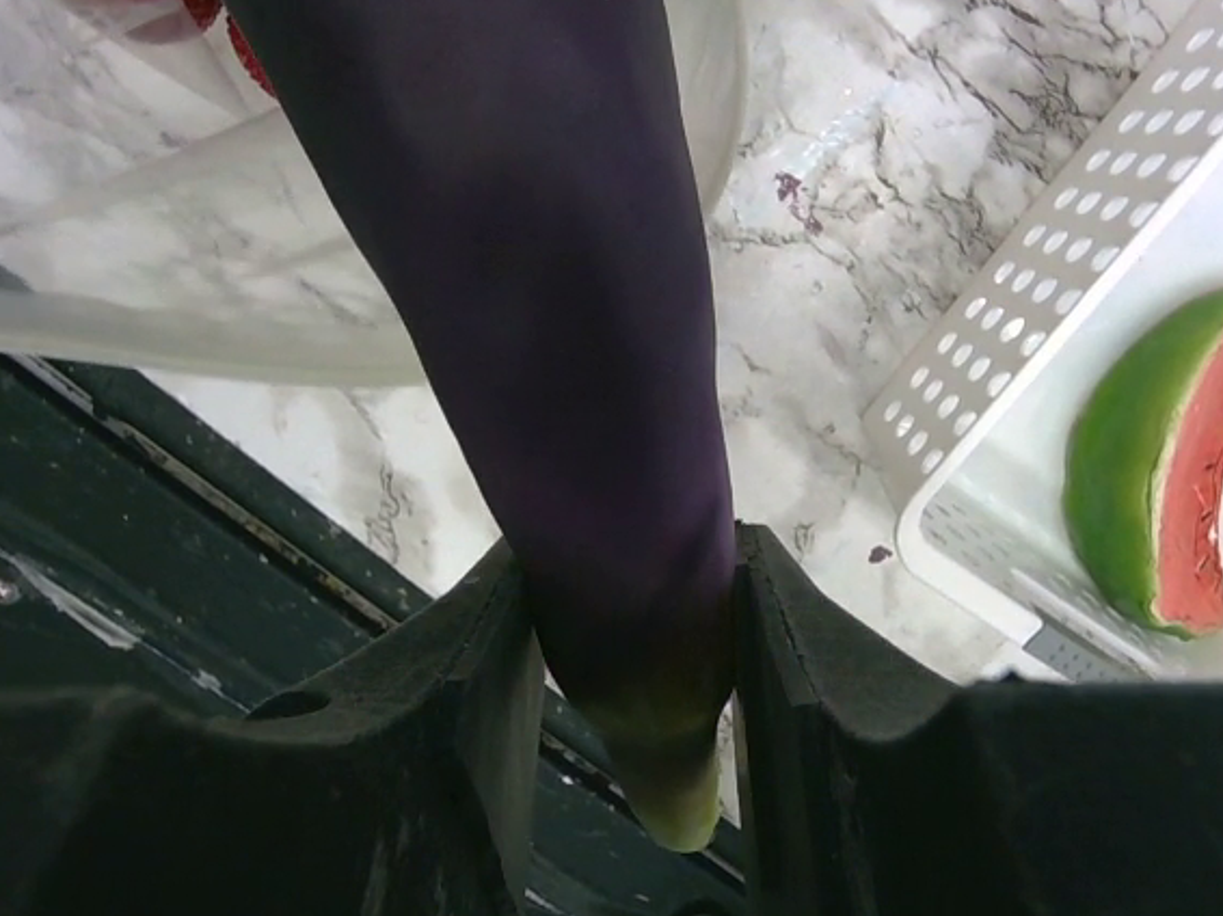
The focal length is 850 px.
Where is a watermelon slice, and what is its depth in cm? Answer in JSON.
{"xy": [1159, 422], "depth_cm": 29.1}
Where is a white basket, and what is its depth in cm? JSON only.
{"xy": [1206, 167], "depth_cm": 21.3}
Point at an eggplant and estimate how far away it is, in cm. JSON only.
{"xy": [467, 55], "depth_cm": 8.4}
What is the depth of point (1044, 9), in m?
0.274
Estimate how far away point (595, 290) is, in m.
0.097
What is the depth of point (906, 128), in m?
0.285
